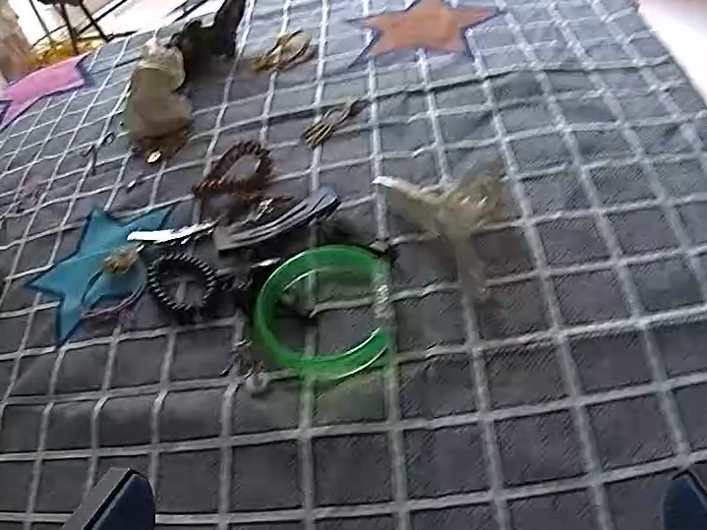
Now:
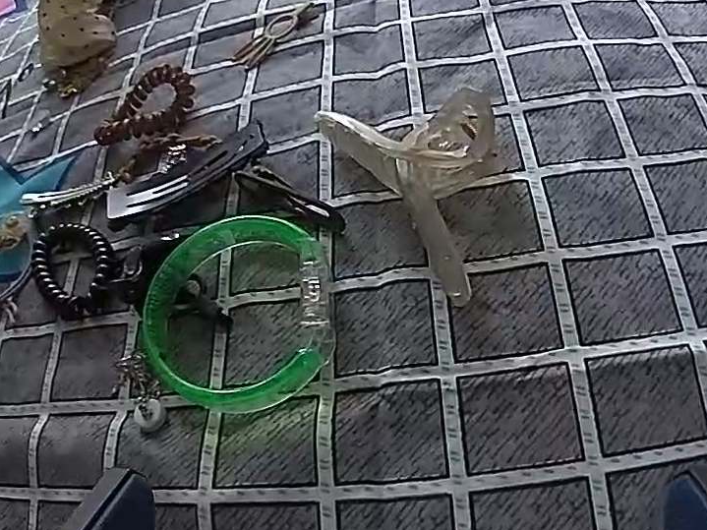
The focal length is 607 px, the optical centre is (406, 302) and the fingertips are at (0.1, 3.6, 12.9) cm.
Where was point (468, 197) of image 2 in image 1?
[483, 236]
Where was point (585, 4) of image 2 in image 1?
[565, 99]
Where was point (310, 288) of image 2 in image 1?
[380, 296]
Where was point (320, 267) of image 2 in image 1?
[384, 283]
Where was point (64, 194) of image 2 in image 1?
[169, 234]
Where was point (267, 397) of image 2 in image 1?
[349, 367]
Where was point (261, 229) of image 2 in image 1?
[336, 259]
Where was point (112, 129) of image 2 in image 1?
[208, 187]
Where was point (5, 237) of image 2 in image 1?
[118, 265]
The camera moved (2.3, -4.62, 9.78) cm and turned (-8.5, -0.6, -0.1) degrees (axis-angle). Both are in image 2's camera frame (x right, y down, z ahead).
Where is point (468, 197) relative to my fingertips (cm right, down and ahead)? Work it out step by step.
Same point in image 1: (483, 236)
Lens distortion: small
Corrected for the turn = (483, 236) rotated by (8.5, 0.6, 0.1) degrees = (492, 143)
Parallax in y = 143 − 197 = -54 px
Pixels from centre = 143 − 302 = -159 px
Depth = (focal length × move down − pixels from centre × move ahead) / parallax = (607 × (-4.62) − (-159) × 9.78) / (-54) = (-2804.34 − (-1555.02)) / (-54) = -1249.32 / (-54) = 23.1 cm
Right of the camera = (x − centre x) × depth / focal length = (468 − 406) × 23.1 / 607 = 2.4 cm
Down from the camera = (y − centre y) × depth / focal length = (197 − 302) × 23.1 / 607 = -4.0 cm
From the fingertips = (right, down, depth) − fingertips = (2.4, -4.0, 23.1) − (0.1, 3.6, 12.9) = (2.3, -7.6, 10.2) cm
If I closed now, would that point be between the fingertips? no
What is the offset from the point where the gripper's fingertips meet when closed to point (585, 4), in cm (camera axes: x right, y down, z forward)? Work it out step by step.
Same point in image 1: (565, 99)
Lens distortion: too large to triangulate
Depth ≈ 28.5 cm
Right of the camera ≈ 9.6 cm
Down from the camera ≈ -15.9 cm
From the fingertips = (right, down, depth) − fingertips = (9.6, -15.9, 28.5) − (0.1, 3.6, 12.9) = (9.5, -19.5, 15.6) cm
If I closed now, would that point be between the fingertips? no
